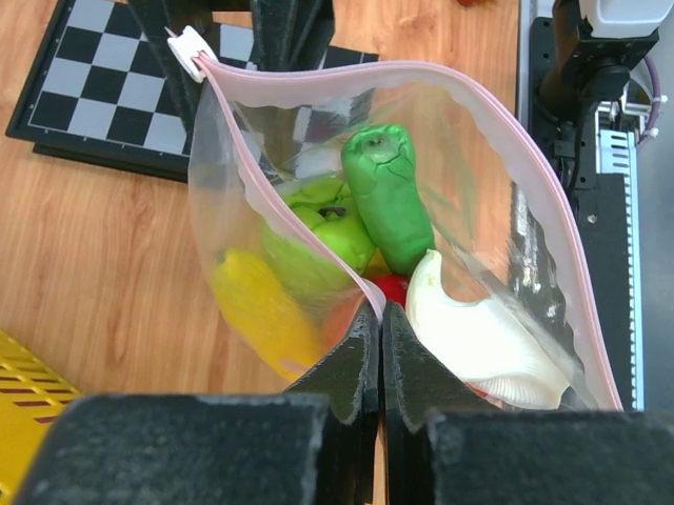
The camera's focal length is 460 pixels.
* **sensor-to-pixel column 2, row 283 distance:** 45.5 centimeters.
* **camera depth of the green cucumber at column 387, row 201:** 16.4 centimeters.
* **range pixel column 38, row 103 to pixel column 106, row 101:** 6.1 centimeters.
* **distance camera to pixel column 106, row 101:** 44.9 centimeters.
* **pixel column 38, row 103 camera range:** 45.1 centimeters.
* **pixel column 232, row 29 camera range:** 45.9 centimeters.
